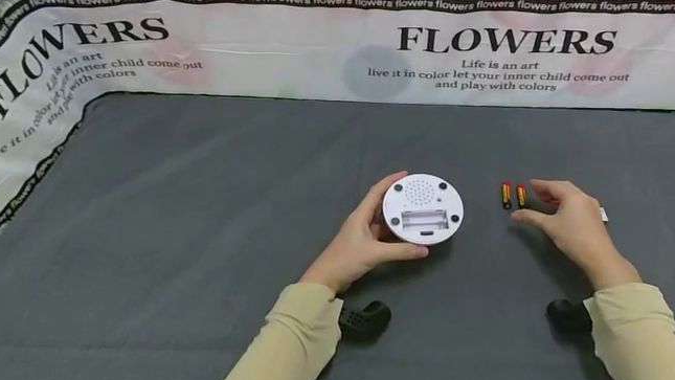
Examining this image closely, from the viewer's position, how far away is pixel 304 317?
0.492m

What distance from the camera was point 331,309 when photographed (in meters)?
0.513

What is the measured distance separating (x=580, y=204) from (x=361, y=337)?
27.4cm

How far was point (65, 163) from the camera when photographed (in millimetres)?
729

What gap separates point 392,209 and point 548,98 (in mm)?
363

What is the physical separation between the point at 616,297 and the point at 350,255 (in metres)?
0.253

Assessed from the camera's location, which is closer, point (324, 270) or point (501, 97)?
point (324, 270)

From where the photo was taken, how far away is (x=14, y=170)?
666 millimetres

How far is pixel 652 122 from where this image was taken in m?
0.729

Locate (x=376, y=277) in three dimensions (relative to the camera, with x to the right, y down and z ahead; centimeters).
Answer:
(4.6, 10.9, 59.7)

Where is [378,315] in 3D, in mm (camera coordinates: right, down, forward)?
(43, 137, 530)

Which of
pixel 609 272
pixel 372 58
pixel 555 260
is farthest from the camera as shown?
pixel 372 58

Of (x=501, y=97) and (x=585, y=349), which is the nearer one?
(x=585, y=349)

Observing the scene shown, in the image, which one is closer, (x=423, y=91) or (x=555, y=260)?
(x=555, y=260)

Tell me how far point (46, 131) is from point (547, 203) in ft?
2.145

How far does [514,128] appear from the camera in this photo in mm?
739

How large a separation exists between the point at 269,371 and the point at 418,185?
254 millimetres

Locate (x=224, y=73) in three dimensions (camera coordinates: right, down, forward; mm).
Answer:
(-171, -197, 778)

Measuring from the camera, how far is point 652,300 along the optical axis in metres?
0.438

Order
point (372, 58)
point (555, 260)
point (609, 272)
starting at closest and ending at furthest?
1. point (609, 272)
2. point (555, 260)
3. point (372, 58)

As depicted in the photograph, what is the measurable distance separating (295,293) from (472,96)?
1.432 ft

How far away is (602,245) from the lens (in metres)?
0.501

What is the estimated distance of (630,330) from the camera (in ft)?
1.396
